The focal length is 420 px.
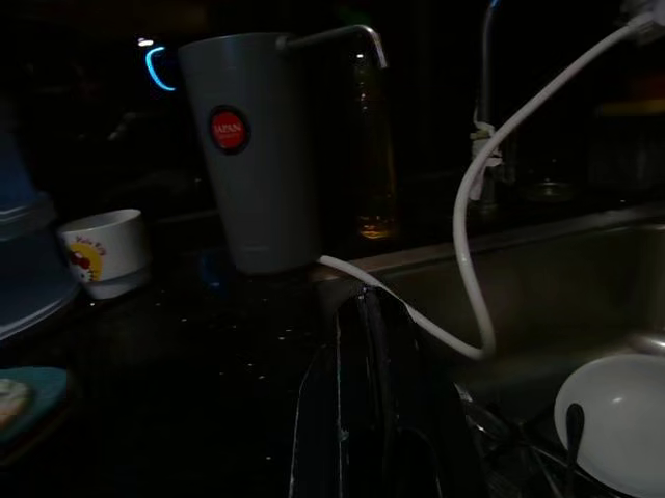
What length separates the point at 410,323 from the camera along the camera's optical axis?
89mm

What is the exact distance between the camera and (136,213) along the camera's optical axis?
19.17 inches

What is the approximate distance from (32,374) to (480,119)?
532 mm

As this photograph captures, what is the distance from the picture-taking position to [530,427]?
1.642 feet

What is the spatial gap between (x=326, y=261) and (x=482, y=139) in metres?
0.256

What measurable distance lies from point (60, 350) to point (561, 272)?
558 mm

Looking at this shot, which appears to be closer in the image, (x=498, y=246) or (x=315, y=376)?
(x=315, y=376)

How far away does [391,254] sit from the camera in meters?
0.515

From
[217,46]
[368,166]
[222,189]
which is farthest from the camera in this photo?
[368,166]

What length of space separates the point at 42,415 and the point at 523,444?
0.474 meters

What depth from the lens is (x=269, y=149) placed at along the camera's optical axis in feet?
1.369

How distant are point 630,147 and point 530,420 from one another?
39.2cm

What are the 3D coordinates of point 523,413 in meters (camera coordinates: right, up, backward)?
(0.239, -0.212, -0.525)

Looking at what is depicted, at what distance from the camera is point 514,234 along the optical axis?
53.4 cm

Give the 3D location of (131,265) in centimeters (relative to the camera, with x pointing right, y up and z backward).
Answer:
(-21.6, -2.3, -45.5)

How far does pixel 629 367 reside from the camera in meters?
0.480

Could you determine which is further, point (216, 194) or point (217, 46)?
point (216, 194)

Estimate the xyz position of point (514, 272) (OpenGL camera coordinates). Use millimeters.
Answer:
(230, -36, -530)

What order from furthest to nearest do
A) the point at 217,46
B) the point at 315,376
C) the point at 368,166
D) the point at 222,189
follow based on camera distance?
the point at 368,166 > the point at 222,189 > the point at 217,46 > the point at 315,376

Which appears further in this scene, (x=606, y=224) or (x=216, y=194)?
(x=606, y=224)

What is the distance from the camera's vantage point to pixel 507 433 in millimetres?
502

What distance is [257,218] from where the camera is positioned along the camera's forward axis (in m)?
0.443

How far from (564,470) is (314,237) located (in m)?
0.363
